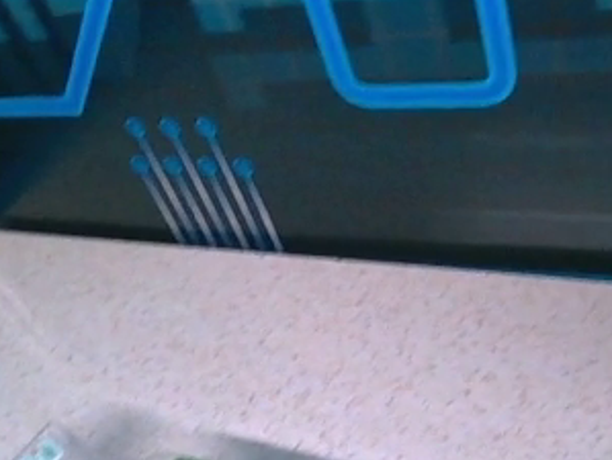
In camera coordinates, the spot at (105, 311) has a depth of 29 inches.
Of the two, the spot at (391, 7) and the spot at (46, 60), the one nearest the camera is the spot at (391, 7).
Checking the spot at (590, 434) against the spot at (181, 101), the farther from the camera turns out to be the spot at (181, 101).
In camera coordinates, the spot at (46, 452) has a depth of 21 inches.
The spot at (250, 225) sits 28 inches from the camera.
